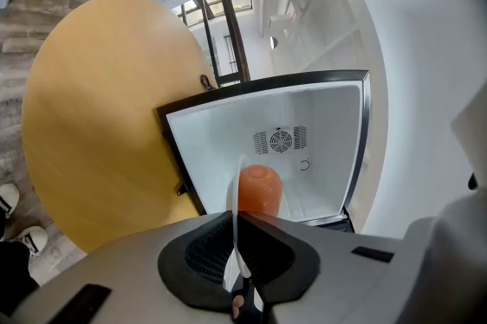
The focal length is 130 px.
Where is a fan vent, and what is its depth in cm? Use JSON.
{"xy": [280, 141], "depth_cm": 46.5}
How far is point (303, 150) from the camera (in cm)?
46.6
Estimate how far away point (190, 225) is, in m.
0.08
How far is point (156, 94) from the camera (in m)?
0.29
